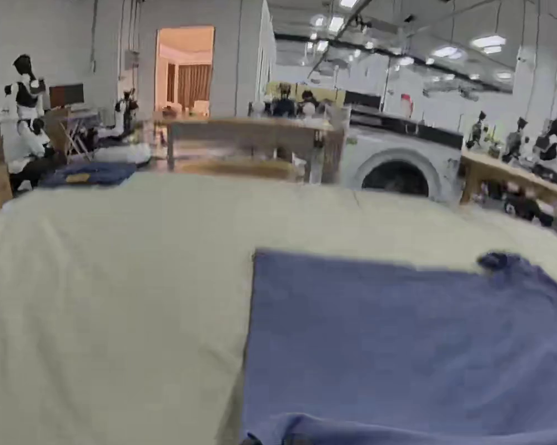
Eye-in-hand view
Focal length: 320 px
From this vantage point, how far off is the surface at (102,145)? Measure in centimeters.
Looks like 342.1 cm.
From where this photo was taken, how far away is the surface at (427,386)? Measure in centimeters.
22.7 cm.
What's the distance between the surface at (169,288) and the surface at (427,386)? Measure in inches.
approx 12.5 in
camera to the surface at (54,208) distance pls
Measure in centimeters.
Depth: 64.2 cm.
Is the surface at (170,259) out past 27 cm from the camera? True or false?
true
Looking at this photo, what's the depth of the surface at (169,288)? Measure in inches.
The surface at (169,288) sits about 15.0 in away.
